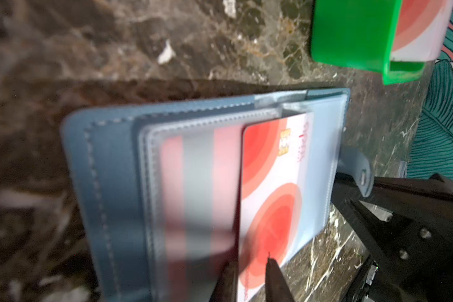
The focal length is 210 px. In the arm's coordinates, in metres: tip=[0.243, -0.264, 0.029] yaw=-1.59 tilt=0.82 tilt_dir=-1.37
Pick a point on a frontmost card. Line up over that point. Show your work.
Frontmost card: at (277, 140)
Spot straight below the gripper: (243, 265)
Gap right in the picture ≈ 0.021 m
Gap up in the picture ≈ 0.051 m
Picture right, in the arm's axes = (cos(yaw), sin(yaw)) = (cos(-1.59), sin(-1.59)) = (-0.019, -1.000)
Picture up, in the arm's axes = (-sin(yaw), cos(yaw)) = (1.000, -0.019)
Move = gap right × picture right + gap up × picture up = 0.021 × (-0.019, -1.000) + 0.051 × (1.000, -0.019) = (0.051, -0.022) m
Target = tip + move = (0.243, -0.264) + (0.051, -0.022) = (0.294, -0.286) m
Distance to move = √(0.051² + (-0.022)²) = 0.056 m
Lined up before moving (within 0.02 m)? 0.056 ≥ 0.02, so no
